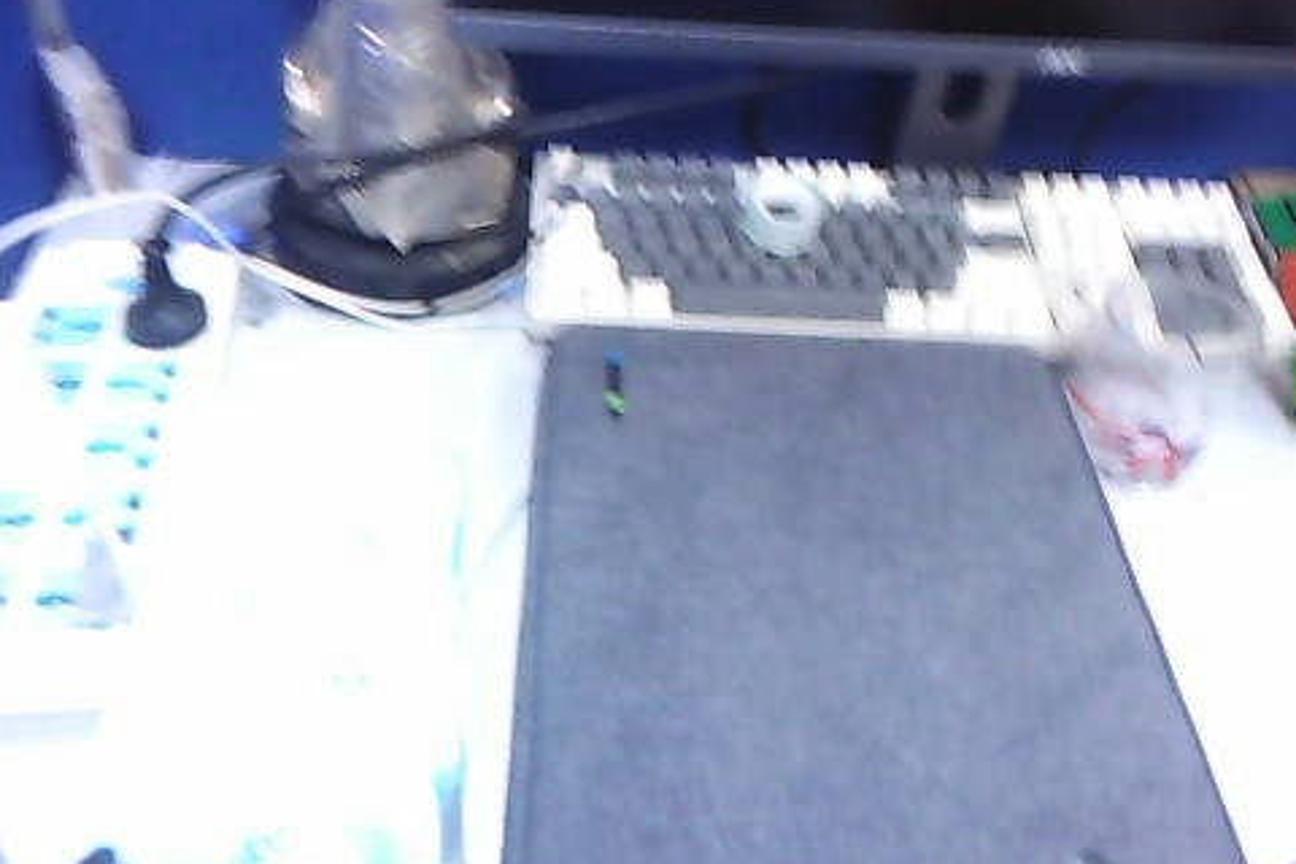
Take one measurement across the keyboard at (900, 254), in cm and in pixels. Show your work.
True size ≈ 43.3 cm
Edge pixels: (533, 234), (1266, 274)
Size in pixels = √((1266 - 533)² + (274 - 234)²) = 734 px
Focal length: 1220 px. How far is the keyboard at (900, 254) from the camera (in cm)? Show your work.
Distance from the camera = focal length × true size / size in pixels = 1220 × 43.3 / 734 = 72.0 cm
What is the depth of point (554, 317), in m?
0.652
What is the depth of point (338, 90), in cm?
63.1
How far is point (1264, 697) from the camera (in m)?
0.554
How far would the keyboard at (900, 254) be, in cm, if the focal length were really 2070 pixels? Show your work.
Distance from the camera = focal length × true size / size in pixels = 2070 × 43.3 / 734 = 122.1 cm
